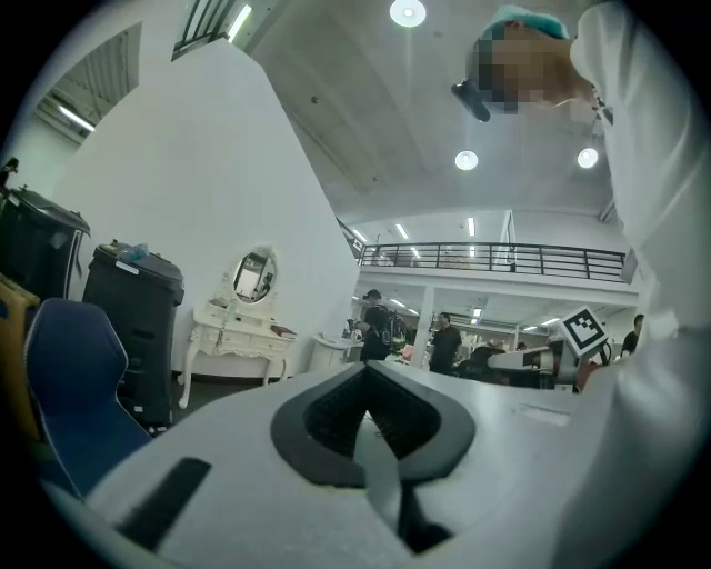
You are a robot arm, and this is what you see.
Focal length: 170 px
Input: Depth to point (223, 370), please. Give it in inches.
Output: Roughly 55.2 in
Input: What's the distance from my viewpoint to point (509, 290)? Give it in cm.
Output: Roughly 301.1 cm
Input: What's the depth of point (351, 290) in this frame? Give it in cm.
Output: Roughly 305.6 cm
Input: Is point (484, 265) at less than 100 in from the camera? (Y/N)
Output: N
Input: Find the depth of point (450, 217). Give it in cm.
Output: Roughly 512.6 cm
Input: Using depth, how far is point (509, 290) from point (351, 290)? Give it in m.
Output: Roughly 3.443 m
